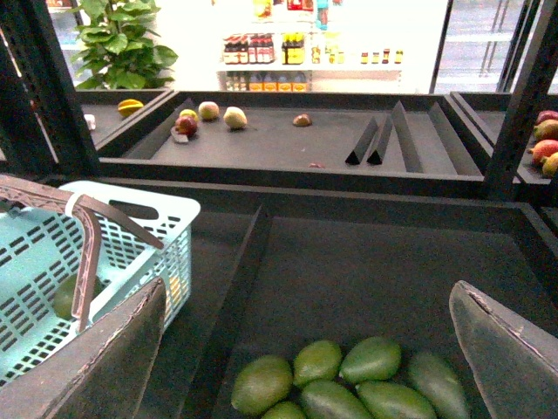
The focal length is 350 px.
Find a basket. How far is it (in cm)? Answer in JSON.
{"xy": [41, 240], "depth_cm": 56.9}
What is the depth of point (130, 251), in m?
0.607
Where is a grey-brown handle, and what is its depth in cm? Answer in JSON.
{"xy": [36, 195], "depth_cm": 37.4}
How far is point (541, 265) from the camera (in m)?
0.645
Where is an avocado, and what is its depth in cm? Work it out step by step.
Position in the image: (390, 401)
Opposite edges: (361, 400), (427, 400)
Apparent span = 427 - 361 = 66 px
True span ≈ 8.1 cm
Distance = focal length * true span / apparent span = 350 * 8.1 / 66 = 43.0 cm
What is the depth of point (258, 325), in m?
0.578
